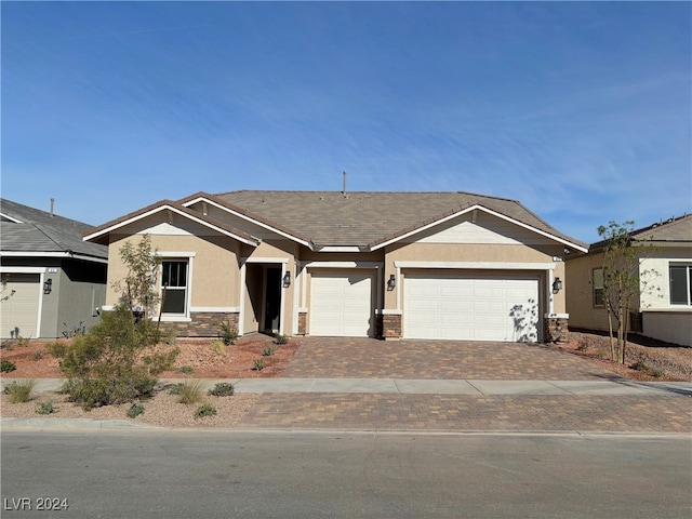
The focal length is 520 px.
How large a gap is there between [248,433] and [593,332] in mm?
17406

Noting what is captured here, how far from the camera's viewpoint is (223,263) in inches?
659

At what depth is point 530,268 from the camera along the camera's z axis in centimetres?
1727

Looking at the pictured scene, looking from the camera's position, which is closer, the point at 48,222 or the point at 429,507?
the point at 429,507

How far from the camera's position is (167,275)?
1695cm

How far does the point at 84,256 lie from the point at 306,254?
7.99 metres

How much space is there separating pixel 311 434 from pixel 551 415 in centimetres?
418

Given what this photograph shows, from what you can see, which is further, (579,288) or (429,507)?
(579,288)

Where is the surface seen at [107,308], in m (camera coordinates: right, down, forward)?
(-7.47, 1.54, 16.30)

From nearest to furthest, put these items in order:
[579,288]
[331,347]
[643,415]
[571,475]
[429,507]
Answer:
[429,507]
[571,475]
[643,415]
[331,347]
[579,288]

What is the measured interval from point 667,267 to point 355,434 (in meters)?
16.4

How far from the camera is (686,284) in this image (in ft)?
63.1

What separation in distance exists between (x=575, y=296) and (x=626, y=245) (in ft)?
27.2

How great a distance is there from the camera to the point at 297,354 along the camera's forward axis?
14.8m

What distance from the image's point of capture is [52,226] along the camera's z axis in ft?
74.1

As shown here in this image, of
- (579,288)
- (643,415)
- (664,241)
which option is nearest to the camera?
(643,415)

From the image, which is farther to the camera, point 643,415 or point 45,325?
point 45,325

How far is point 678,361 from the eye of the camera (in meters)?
14.4

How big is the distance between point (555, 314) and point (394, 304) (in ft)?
17.1

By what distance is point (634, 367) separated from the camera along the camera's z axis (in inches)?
527

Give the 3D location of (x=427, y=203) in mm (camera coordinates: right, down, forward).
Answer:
(3635, -2480, 23156)

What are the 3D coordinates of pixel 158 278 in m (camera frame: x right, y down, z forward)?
(-6.03, 0.61, 16.70)

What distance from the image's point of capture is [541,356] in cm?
1486
